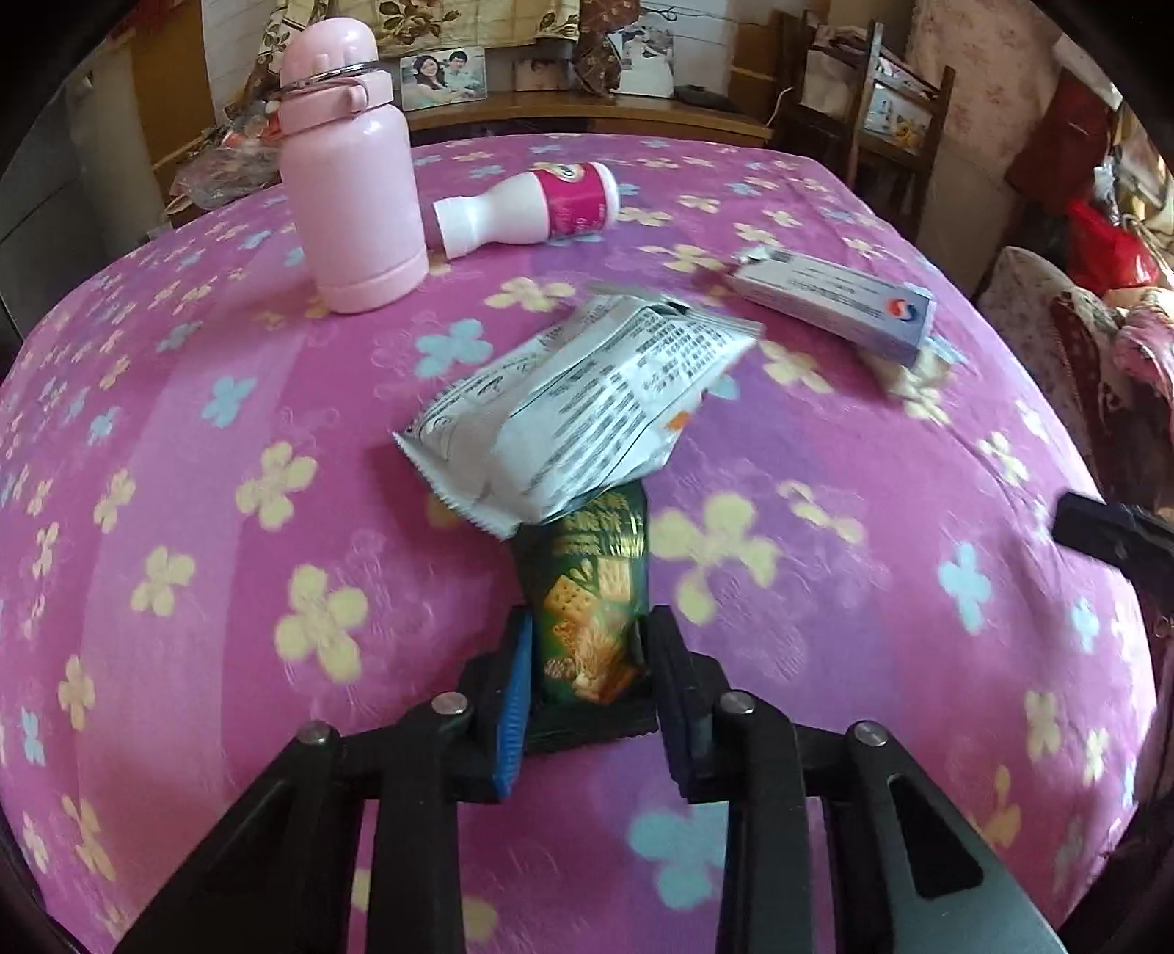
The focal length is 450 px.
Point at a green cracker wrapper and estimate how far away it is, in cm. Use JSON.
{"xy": [591, 588], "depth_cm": 11.4}
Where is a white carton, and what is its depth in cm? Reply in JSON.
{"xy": [837, 301], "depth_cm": 18.9}
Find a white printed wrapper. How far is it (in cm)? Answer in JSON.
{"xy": [580, 412], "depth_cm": 13.1}
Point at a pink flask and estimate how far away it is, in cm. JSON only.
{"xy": [353, 177], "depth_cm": 14.4}
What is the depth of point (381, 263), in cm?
18.9
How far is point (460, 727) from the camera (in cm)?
7.4
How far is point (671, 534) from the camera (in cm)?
14.7
